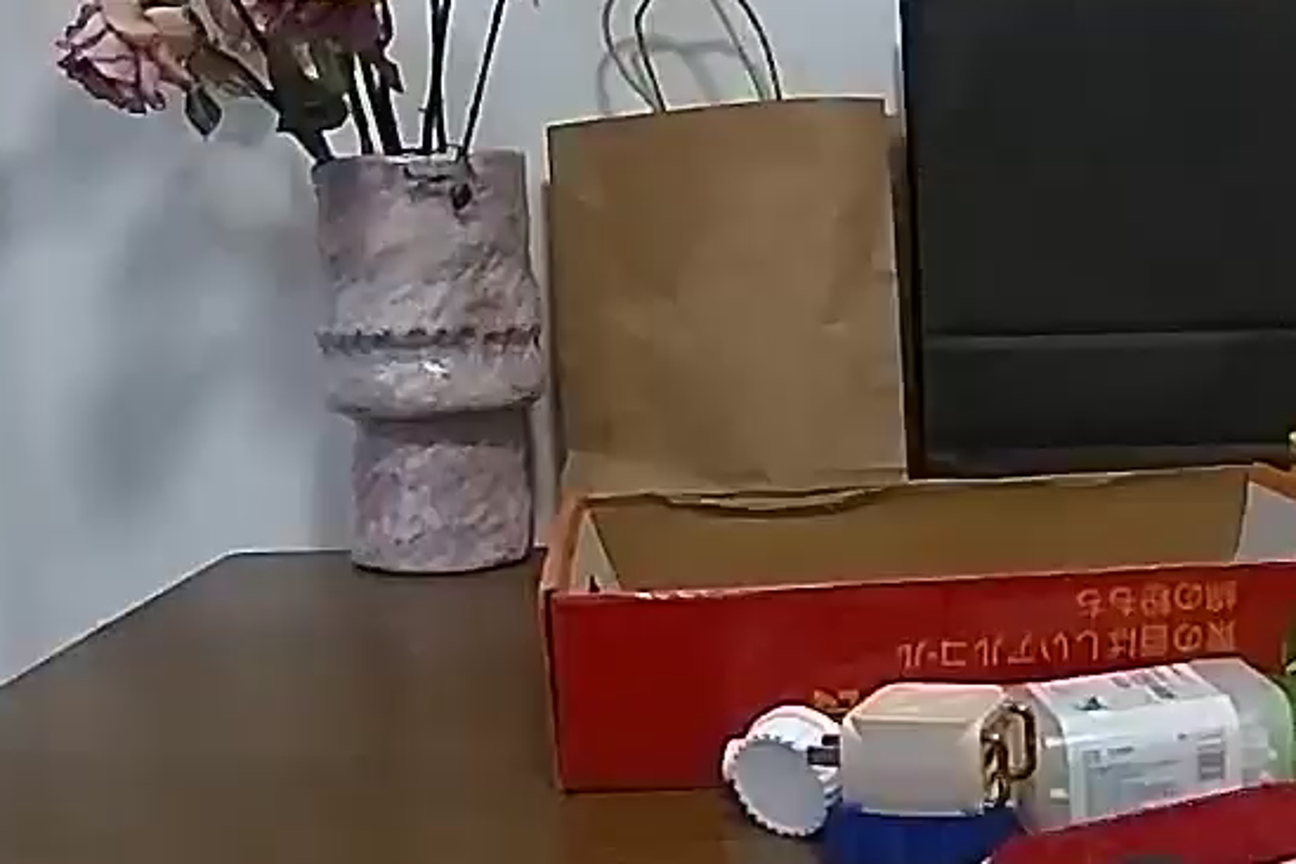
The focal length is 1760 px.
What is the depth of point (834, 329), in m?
0.978
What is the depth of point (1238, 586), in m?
0.565
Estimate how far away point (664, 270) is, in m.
1.011
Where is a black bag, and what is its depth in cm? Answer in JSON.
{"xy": [1124, 263], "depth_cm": 91.1}
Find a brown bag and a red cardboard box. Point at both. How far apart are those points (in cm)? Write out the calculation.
Brown bag: at (730, 348), depth ≈ 99.4 cm
Red cardboard box: at (690, 614), depth ≈ 58.4 cm
Difference across the image ≈ 12.5 cm
Depth difference = 99.4 − 58.4 = 41.0 cm
Total distance = √(difference across the image² + depth difference²) = √(12.5² + 41.0²) = 42.9 cm
